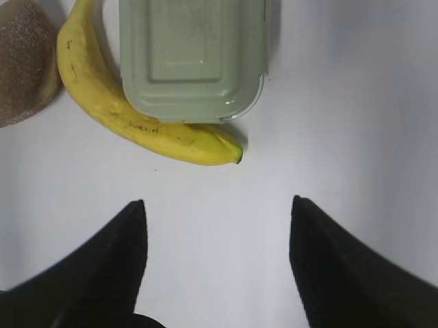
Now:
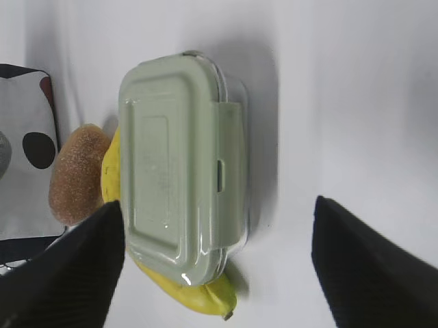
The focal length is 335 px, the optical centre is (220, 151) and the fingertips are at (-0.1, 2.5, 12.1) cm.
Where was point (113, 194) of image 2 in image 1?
[82, 69]
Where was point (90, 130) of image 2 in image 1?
[32, 2]
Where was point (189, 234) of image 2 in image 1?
[236, 63]
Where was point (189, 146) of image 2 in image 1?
out of view
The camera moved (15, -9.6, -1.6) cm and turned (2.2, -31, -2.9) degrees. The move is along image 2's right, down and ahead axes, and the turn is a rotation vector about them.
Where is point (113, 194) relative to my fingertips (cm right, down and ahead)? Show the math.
Match in image 1: (82, 69)
Lens distortion: small
With the camera's turn undone = (82, 69) rotated by (-2.2, 31, 2.9) degrees = (275, 86)
Disparity in x = 275 − 113 = 162 px
Pixels from centre = 275 − 220 = 55 px
Depth = (focal length × move right − pixels from centre × move ahead) / disparity = (335 × 15 − 55 × (-1.6)) / 162 = (5025 − (-88)) / 162 = 5113 / 162 = 31.6 cm
Right of the camera = (x − centre x) × depth / focal length = (113 − 220) × 31.6 / 335 = -10.1 cm
Down from the camera = (y − centre y) × depth / focal length = (194 − 151) × 31.6 / 335 = 4.1 cm
From the fingertips = (right, down, depth) − fingertips = (-10.1, 4.1, 31.6) − (-0.1, 2.5, 12.1) = (-10.0, 1.6, 19.5) cm
Between the fingers? no
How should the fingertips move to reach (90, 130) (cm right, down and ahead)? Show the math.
Match in image 1: (32, 2)
Lens distortion: small
With the camera's turn undone = (32, 2) rotated by (-2.2, 31, 2.9) degrees = (237, 31)
Disparity in x = 237 − 90 = 147 px
Pixels from centre = 237 − 220 = 17 px
Depth = (focal length × move right − pixels from centre × move ahead) / disparity = (335 × 15 − 17 × (-1.6)) / 147 = (5025 − (-27.2)) / 147 = 5052.2 / 147 = 34.4 cm
Right of the camera ≈ -13.2 cm
Down from the camera ≈ -2.1 cm
From the fingertips = (right, down, depth) − fingertips = (-13.2, -2.1, 34.4) − (-0.1, 2.5, 12.1) = (-13.1, -4.6, 22.3) cm
Between the fingers? no
